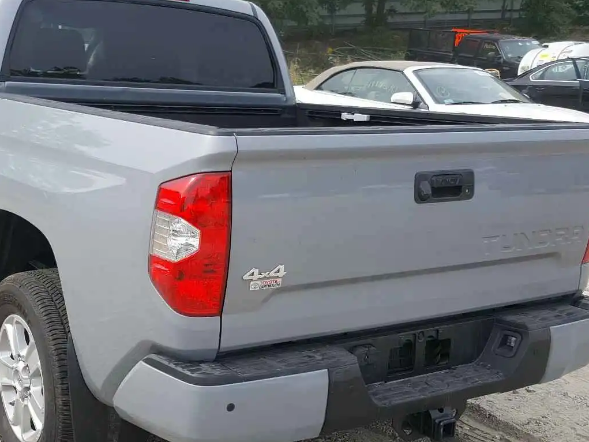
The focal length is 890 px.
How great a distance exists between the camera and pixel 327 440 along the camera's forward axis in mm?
4081

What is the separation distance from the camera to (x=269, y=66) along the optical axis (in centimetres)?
510

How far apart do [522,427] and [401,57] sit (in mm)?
30521

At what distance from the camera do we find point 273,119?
16.5 ft

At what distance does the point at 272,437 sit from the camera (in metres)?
2.78

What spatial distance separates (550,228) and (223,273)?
4.64 feet

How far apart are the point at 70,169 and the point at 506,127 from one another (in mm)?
1572

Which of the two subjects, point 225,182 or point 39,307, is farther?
point 39,307

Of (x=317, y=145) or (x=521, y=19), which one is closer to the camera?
(x=317, y=145)

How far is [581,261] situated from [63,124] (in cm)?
209

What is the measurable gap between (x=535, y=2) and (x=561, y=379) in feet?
130

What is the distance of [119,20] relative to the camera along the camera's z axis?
450cm

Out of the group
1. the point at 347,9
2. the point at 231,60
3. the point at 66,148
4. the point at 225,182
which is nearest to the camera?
the point at 225,182

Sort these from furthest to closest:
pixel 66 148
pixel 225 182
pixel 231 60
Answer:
pixel 231 60, pixel 66 148, pixel 225 182

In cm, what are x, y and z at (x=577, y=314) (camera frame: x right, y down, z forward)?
(109, 36, 353)

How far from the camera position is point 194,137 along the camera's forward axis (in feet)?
8.66

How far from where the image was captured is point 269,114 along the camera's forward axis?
5025mm

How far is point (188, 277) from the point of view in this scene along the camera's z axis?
8.74 feet

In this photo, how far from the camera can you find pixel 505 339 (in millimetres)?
3395

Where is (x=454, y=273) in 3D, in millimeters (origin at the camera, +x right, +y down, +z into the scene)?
(571, 190, 3259)

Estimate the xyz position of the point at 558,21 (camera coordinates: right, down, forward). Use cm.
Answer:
(1185, -901, 4151)

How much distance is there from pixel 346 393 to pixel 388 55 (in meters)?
33.5

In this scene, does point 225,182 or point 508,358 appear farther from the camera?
point 508,358
